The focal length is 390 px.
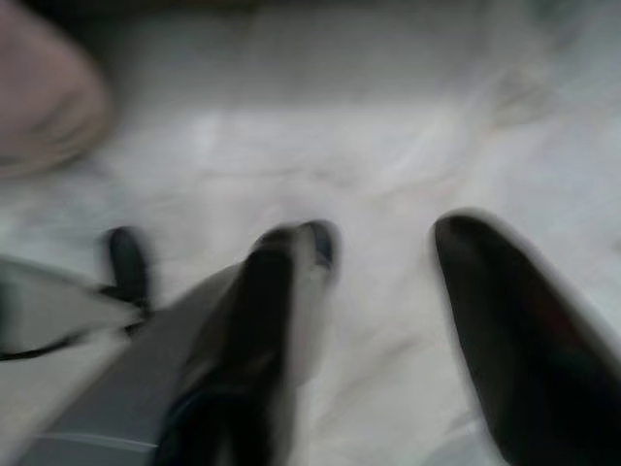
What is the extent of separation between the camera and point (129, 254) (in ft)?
1.99

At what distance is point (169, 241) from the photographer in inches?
24.22

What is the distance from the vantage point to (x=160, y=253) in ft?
2.02

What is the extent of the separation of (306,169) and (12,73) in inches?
14.63

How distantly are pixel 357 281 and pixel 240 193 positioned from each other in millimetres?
232

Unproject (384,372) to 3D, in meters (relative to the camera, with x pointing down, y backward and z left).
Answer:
(0.238, -0.640, -0.121)

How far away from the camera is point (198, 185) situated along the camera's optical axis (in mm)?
611

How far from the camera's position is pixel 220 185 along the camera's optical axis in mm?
610

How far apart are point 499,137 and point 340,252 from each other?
1.013ft

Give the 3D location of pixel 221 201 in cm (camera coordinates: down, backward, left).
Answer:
(-4.2, -61.1, 14.1)

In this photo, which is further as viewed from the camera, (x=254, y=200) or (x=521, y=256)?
(x=254, y=200)

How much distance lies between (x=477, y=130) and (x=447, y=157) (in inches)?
2.49

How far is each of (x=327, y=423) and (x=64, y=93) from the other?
60.8 centimetres

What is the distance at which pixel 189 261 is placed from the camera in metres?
0.62

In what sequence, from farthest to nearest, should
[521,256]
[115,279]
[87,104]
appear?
[115,279], [87,104], [521,256]

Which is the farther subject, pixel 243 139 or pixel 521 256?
pixel 243 139

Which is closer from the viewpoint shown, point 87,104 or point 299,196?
point 87,104

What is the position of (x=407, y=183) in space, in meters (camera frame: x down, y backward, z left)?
(-0.069, -0.612, -0.151)

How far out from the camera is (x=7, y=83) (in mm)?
388

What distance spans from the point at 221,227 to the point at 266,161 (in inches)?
4.93

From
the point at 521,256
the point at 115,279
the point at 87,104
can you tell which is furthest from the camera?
the point at 115,279

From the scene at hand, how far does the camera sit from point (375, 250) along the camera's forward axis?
0.62m

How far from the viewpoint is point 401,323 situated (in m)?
0.63
